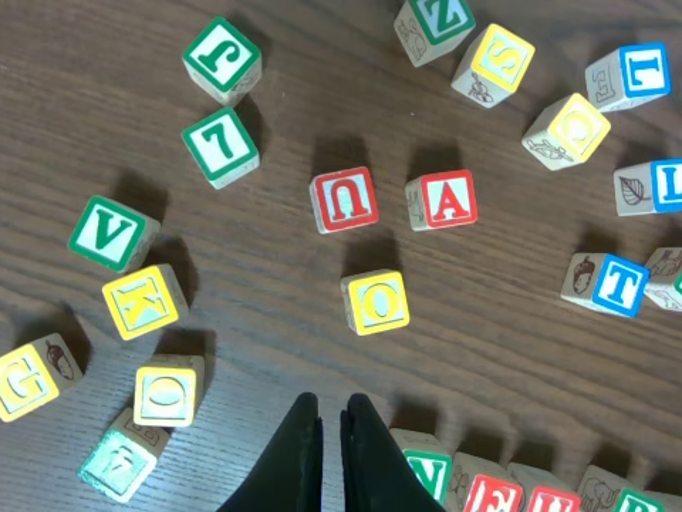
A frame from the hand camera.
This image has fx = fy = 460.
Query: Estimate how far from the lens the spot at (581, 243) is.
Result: 29.8 centimetres
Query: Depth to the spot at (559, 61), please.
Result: 29.5 centimetres
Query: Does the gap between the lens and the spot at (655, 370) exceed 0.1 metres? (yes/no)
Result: yes
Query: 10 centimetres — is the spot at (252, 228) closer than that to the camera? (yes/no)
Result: no
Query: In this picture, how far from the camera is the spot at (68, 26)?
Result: 25.1 centimetres
